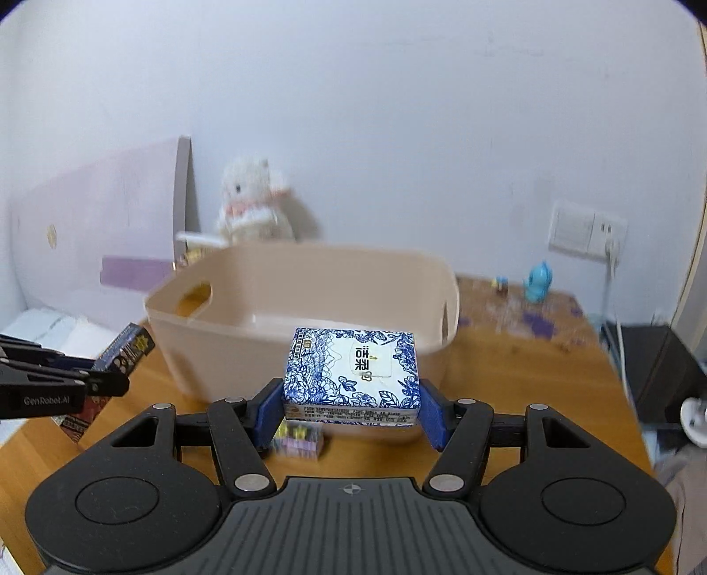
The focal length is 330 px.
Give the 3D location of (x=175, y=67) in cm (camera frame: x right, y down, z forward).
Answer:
(-42.7, -59.4, 55.5)

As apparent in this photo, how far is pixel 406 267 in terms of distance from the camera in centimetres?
40.0

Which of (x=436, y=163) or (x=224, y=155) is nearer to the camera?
(x=436, y=163)

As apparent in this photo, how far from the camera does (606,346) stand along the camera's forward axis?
0.503 meters

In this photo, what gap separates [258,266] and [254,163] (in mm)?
246

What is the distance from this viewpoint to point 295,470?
0.267 m

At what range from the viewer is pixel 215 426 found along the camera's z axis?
8.0cm

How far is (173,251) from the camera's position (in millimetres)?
688

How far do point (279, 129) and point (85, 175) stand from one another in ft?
2.365

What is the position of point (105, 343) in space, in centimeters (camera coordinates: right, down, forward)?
(-76.9, 10.0, 82.7)

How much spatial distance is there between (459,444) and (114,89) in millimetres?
1130

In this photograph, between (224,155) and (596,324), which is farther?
(224,155)

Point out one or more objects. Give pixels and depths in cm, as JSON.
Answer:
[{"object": "blue-patterned tissue pack", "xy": [351, 372], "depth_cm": 13.4}]

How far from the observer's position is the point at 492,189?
1.758 feet

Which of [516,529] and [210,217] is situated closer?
[516,529]

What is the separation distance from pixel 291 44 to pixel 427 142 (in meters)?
0.341

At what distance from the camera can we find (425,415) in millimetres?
116

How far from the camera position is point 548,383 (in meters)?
0.355
